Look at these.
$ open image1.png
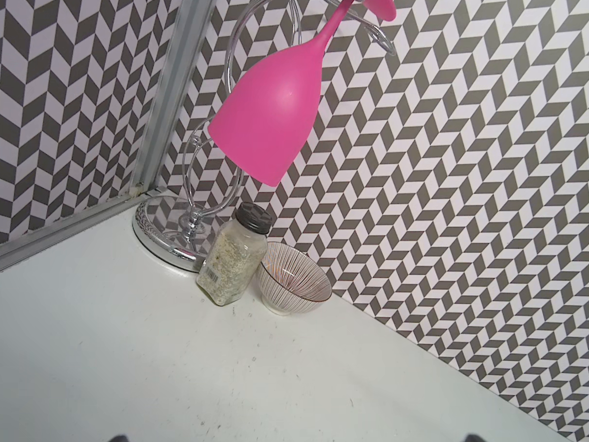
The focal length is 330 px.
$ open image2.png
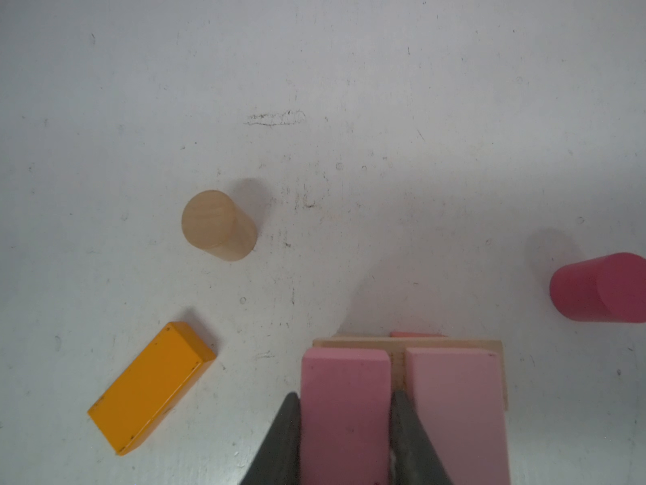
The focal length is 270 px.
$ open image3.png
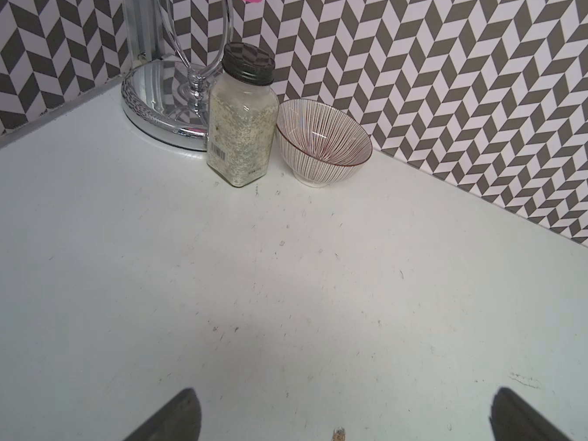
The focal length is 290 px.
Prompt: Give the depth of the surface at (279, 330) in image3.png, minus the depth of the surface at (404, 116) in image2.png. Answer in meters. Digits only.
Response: 0.061

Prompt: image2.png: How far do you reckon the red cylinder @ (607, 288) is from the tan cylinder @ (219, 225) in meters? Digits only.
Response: 0.181

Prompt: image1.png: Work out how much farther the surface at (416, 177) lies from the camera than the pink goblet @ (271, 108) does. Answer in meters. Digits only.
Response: 0.255

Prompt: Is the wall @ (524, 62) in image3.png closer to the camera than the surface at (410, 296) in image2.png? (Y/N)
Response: N

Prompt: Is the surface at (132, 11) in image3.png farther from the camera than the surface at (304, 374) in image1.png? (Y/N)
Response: Y

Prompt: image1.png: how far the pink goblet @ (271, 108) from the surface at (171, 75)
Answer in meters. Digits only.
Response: 0.313

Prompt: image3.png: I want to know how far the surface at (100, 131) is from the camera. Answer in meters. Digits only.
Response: 0.333

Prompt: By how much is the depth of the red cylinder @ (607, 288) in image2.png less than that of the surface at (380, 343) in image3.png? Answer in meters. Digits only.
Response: 0.138

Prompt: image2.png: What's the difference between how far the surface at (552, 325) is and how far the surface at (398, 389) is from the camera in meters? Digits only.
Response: 0.047

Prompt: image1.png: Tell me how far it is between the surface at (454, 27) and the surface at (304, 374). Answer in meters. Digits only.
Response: 0.471

